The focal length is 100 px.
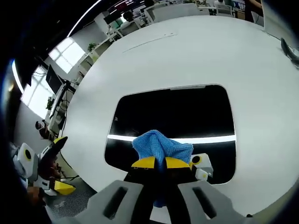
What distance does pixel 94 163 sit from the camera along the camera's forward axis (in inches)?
7.01

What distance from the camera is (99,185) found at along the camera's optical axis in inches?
5.83

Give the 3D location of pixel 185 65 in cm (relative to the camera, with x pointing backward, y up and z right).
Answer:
(-20.6, 11.5, 7.3)

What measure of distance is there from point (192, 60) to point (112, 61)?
41.9 cm

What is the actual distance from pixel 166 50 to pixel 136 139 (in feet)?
0.970

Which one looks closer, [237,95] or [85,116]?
[237,95]

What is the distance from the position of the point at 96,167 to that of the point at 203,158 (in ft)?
0.720

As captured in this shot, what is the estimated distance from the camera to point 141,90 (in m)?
0.219

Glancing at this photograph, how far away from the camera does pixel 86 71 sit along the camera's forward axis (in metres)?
3.186

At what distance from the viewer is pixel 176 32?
33.8 centimetres

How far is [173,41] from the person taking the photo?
295 mm

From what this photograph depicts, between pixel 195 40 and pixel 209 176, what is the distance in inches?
14.97

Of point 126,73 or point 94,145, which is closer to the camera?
point 94,145

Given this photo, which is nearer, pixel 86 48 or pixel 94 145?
pixel 94 145

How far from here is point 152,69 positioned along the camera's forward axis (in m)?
0.245

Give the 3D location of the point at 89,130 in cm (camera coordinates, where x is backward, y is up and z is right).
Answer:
(-23.8, -4.9, -19.0)

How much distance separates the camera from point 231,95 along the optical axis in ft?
0.436
